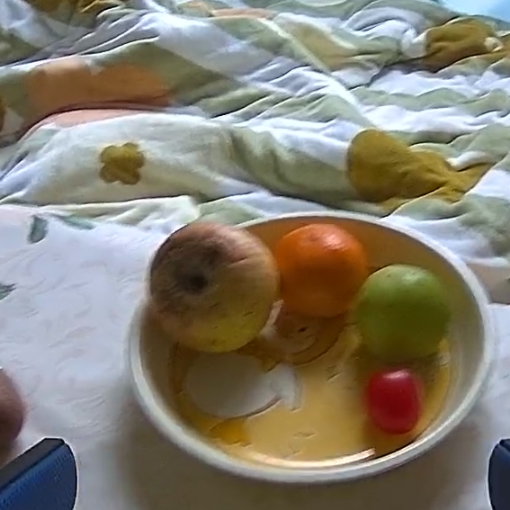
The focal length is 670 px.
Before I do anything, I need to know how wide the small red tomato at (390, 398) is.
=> Best guess: 2.9 centimetres.
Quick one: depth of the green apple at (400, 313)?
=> Estimated at 34.7 centimetres.
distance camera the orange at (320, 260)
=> I'd say 37.6 centimetres.
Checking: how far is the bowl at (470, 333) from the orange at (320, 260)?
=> Just about 9.3 centimetres.
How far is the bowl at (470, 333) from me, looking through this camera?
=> Depth: 35.5 centimetres.
